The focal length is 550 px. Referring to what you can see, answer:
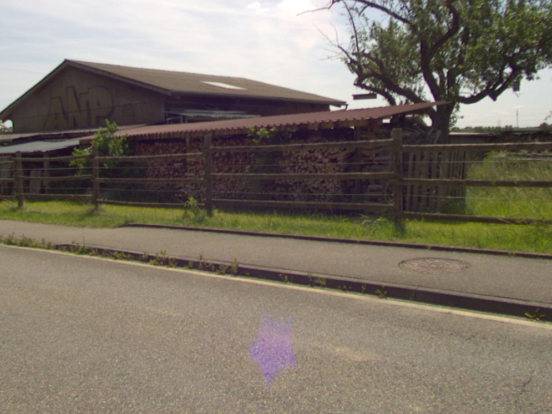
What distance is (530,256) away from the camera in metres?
6.73

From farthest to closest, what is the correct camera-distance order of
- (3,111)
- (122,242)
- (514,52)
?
(3,111) > (514,52) > (122,242)

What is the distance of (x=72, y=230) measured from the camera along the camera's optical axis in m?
11.4

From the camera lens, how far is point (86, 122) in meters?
28.7

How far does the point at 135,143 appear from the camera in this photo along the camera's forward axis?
1836cm

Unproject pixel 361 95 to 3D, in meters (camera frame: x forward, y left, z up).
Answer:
(21.50, -3.29, 4.19)

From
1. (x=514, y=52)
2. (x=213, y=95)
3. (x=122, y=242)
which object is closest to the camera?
(x=122, y=242)

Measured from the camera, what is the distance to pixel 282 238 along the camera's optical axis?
28.2ft

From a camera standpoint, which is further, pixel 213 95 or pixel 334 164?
pixel 213 95

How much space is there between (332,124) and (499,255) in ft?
23.4

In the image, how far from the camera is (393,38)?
701 inches

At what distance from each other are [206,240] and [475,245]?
12.7 feet

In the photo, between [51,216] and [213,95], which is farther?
[213,95]

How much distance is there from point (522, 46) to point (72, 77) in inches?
889

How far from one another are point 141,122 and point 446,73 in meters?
13.7

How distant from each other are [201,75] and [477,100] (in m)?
21.9

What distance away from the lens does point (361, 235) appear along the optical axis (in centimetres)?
822

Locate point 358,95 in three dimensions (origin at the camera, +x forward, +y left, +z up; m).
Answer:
(21.57, -3.17, 4.20)

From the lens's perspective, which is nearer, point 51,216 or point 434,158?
point 434,158

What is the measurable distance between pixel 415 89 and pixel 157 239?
1248cm

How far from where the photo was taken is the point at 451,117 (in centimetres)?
1935

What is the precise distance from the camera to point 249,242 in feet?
28.1

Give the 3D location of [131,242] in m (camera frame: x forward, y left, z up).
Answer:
(8.97, 2.38, -0.56)
